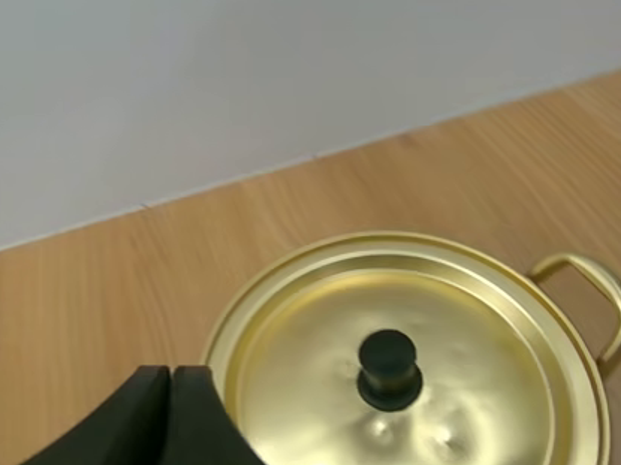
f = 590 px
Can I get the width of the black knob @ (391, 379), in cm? 2.4 cm
